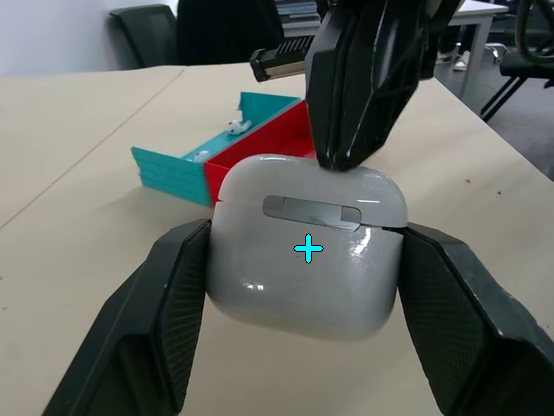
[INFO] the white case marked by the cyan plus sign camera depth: 8.4 cm
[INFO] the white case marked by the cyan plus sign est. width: 5.0 cm
